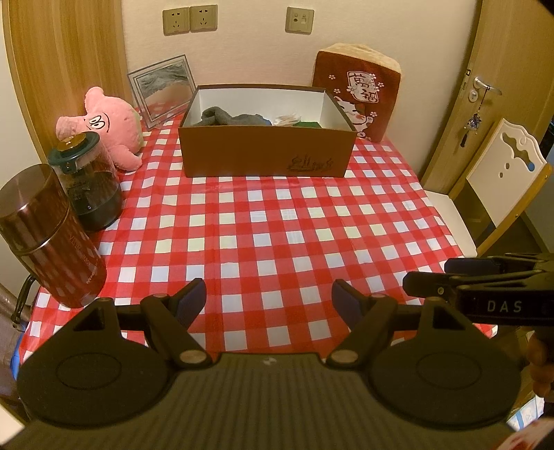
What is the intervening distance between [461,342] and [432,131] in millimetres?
1240

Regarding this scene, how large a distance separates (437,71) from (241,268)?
3.472ft

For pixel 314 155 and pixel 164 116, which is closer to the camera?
pixel 314 155

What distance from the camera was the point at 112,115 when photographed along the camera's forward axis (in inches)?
17.42

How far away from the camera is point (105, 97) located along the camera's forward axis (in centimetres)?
46.1

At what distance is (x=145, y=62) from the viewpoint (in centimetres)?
66.5

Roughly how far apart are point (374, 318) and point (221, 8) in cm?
85.6

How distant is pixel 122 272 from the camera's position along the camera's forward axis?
356 millimetres

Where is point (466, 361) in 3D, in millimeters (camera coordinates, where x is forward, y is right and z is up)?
(46, 53, -38)

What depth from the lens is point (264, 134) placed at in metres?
0.456

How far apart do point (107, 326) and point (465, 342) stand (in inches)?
4.41

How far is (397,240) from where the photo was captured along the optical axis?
43.7 cm

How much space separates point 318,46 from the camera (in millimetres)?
701

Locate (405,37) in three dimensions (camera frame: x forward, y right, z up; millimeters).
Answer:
(657, 495, 658)

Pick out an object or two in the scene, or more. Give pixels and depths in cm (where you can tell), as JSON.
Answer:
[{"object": "pink plush toy", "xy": [110, 127], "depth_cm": 44.3}, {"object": "white chair", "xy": [499, 183]}, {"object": "brown cardboard box", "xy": [266, 152], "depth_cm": 48.7}, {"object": "brown metal canister", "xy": [48, 238], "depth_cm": 22.0}, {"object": "wooden door", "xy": [501, 69]}, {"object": "dark red cat-print cushion", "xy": [360, 93], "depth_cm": 58.9}]

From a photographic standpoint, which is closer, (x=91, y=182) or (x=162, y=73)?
(x=91, y=182)

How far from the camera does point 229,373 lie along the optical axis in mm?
54

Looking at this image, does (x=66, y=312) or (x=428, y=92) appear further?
(x=428, y=92)
